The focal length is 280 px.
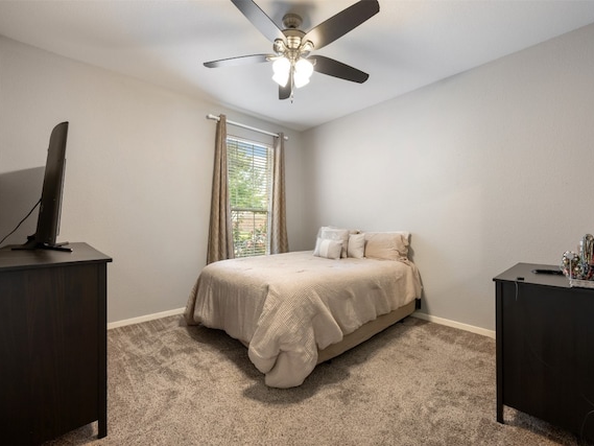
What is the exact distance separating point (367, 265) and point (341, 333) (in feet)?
2.74

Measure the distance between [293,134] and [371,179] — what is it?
63.8 inches

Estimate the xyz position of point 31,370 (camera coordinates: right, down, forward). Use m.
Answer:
(-1.12, 0.62, 1.22)

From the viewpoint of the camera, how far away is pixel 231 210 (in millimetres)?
3726

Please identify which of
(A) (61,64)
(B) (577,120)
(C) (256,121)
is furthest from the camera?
(C) (256,121)

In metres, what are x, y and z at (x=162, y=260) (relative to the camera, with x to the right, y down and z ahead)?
(-1.50, 0.42, 3.21)

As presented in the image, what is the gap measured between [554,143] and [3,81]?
14.6 feet

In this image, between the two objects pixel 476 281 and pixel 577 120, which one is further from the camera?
pixel 476 281

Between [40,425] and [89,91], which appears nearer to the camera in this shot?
[40,425]

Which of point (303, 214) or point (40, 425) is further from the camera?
point (303, 214)

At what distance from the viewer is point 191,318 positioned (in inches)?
108

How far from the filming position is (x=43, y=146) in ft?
8.34

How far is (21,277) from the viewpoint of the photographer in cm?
120

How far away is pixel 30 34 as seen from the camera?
2316 mm

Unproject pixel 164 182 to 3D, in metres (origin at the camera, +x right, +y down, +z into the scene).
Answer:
(-1.49, -0.46, 3.22)

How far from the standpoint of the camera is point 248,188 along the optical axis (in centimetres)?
399

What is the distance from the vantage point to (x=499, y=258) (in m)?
2.49

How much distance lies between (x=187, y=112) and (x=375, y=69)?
2.15 m

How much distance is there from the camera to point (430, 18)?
2006 millimetres

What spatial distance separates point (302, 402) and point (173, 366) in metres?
1.02

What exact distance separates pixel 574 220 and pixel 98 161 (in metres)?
4.16

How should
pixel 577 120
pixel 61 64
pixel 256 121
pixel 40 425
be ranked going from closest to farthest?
pixel 40 425 < pixel 577 120 < pixel 61 64 < pixel 256 121

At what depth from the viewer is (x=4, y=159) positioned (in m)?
2.35
